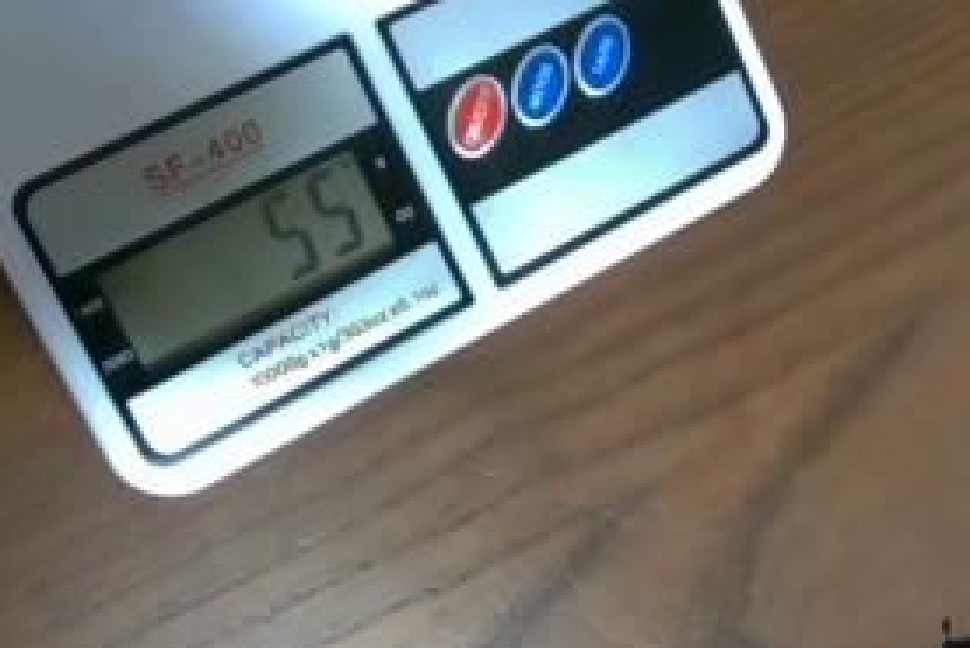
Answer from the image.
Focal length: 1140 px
Q1. To get the display seen at (x=190, y=288) to the scale seen at (x=323, y=47), which way does it have to go in the frame: down or up?
A1. up

Q2. Is the width of the display seen at (x=190, y=288) small enough for fingers that open to 2.9 centimeters? Yes or no?
A2. yes

